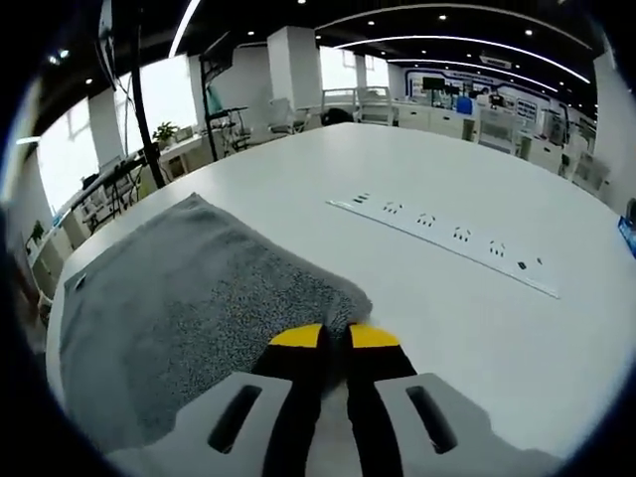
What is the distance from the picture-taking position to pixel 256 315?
4.87 inches

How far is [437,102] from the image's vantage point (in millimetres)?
4241

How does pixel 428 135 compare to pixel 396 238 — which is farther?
pixel 428 135

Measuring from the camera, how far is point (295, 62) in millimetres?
3198

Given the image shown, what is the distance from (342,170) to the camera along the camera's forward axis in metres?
0.351

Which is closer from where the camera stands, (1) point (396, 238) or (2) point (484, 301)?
(2) point (484, 301)

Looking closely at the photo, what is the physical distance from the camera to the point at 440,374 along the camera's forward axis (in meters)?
0.091

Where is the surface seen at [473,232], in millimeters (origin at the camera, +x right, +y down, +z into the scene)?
(156, -1, 191)

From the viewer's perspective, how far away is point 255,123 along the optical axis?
4145 mm

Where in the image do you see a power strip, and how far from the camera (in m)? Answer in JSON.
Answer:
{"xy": [448, 238], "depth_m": 0.187}

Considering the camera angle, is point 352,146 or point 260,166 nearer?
point 260,166

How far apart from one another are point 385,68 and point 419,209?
7.529m

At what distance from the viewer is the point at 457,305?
0.417 ft

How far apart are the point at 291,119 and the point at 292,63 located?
170.0 centimetres

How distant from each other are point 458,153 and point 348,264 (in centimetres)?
46.4

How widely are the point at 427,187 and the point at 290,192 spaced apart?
0.199 m

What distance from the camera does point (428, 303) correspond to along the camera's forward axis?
0.134 meters

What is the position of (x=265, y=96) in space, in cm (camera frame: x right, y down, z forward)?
(-145.7, -314.2, 400.3)
